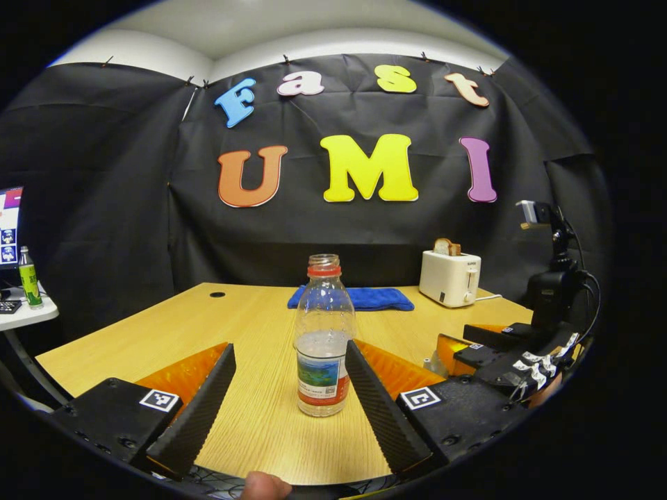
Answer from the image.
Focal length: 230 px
What's the depth to the spot at pixel [153, 192]? Reply in plain English.
Answer: It's about 652 mm away.
Report the depth value at the spot at pixel [190, 317]. Reply in plain English.
Answer: Looks like 430 mm.
Camera-to-spot at pixel [137, 228] range? Reply in plain English.
Answer: I'd say 597 mm.
